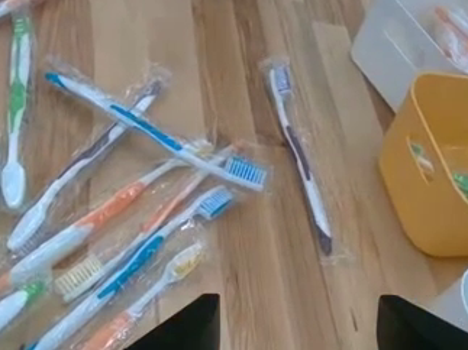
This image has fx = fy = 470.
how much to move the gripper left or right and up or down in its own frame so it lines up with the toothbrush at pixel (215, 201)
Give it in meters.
Left: 0.039m, then down: 0.041m
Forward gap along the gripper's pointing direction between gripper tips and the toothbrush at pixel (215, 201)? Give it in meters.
0.225m
